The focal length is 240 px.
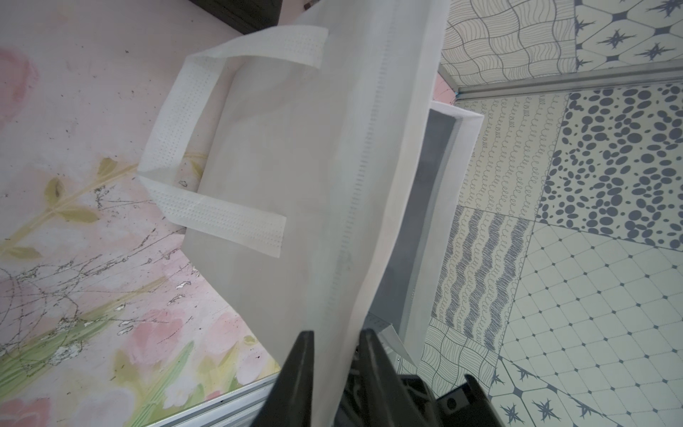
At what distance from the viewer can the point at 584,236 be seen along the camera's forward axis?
1.847ft

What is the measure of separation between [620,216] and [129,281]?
0.909 meters

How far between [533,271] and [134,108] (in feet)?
2.808

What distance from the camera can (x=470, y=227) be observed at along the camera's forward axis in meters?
0.745

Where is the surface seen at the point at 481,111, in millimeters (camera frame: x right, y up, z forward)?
(461, 288, 763)

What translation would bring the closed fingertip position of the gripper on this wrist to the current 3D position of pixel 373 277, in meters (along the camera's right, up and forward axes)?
(0.015, 0.025, 0.000)

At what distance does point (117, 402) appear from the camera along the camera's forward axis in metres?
0.302

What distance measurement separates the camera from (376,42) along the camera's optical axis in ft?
0.371

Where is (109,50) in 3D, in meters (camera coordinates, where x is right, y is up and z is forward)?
(-0.226, 0.147, 0.238)

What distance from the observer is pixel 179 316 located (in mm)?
331

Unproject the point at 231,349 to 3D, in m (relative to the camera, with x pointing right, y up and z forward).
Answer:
(-0.173, -0.219, 0.395)

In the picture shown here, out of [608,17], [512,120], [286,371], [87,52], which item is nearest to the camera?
[286,371]

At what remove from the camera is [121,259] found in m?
0.276

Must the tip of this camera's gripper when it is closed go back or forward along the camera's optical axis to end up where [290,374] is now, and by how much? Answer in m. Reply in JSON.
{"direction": "back", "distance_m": 0.024}

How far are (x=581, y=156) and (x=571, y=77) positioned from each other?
0.615 ft

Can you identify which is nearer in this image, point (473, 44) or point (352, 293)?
point (352, 293)

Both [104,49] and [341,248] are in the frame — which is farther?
[104,49]

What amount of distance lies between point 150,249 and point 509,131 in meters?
0.878

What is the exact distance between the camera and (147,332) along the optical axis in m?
0.309

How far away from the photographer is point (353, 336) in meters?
0.094

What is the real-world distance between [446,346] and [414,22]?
873 mm

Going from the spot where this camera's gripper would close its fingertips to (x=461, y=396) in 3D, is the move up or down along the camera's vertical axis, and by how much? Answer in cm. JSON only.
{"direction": "down", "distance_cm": 5.8}

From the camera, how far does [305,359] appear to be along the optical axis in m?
0.078

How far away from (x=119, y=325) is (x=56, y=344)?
50 millimetres

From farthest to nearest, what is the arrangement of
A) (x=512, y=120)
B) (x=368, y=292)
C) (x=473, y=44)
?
(x=512, y=120)
(x=473, y=44)
(x=368, y=292)

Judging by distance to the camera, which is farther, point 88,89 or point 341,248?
point 88,89

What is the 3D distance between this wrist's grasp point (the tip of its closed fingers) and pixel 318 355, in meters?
0.014
